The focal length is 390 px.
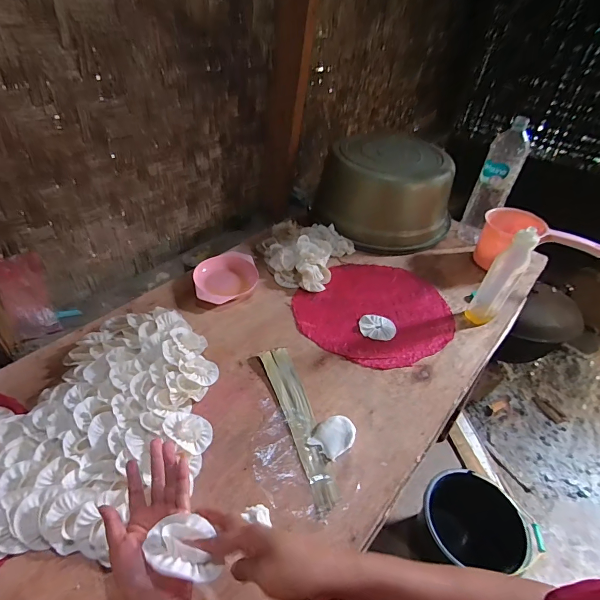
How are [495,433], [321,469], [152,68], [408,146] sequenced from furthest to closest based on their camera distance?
[495,433]
[408,146]
[152,68]
[321,469]

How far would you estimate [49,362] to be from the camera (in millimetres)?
677

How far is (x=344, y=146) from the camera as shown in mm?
1102

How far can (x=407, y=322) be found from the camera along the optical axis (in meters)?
0.870

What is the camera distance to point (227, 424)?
62.7cm

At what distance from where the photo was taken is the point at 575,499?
157.4 cm

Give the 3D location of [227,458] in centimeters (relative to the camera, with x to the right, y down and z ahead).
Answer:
(-11.3, 24.6, 57.8)

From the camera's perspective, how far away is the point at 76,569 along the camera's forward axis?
446 millimetres

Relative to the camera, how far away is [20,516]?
18.21 inches

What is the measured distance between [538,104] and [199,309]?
200.3cm

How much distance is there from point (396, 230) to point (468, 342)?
1.233 ft

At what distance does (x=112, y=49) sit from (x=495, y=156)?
2.953ft

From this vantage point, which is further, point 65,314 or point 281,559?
point 65,314

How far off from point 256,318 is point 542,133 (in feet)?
6.443

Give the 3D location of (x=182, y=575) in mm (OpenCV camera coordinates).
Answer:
(-105, 247, 327)

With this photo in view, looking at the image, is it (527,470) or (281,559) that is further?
(527,470)

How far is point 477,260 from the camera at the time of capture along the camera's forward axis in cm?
103.7

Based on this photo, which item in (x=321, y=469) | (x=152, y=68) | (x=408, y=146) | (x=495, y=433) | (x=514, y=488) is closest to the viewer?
(x=321, y=469)

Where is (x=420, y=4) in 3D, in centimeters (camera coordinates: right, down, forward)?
(41.9, -103.8, 145.2)

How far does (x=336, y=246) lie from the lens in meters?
1.035

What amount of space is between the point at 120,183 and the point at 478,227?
37.18 inches

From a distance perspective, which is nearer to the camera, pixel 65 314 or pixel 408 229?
pixel 65 314

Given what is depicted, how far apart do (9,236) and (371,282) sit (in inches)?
31.21
